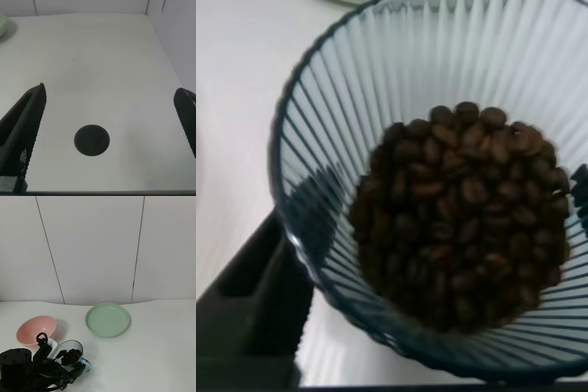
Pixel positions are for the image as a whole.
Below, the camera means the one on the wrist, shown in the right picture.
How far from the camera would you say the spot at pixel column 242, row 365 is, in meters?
0.065
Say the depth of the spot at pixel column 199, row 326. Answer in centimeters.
7.3
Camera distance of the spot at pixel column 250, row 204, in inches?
7.0
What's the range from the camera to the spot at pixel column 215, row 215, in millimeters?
176
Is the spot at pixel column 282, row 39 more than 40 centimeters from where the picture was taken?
Nope.
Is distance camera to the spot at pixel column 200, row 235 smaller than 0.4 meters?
Yep.
